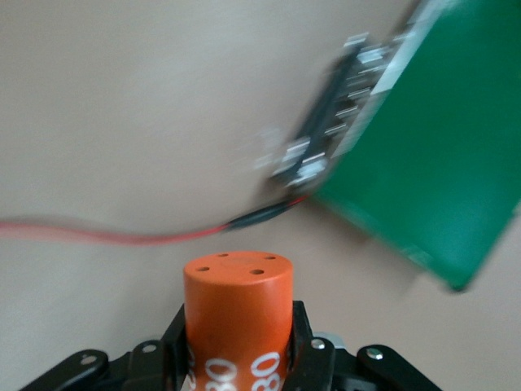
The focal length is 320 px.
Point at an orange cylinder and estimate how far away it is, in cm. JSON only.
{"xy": [238, 292], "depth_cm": 10.8}
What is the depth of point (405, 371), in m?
0.10
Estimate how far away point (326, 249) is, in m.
0.29
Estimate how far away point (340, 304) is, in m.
0.30
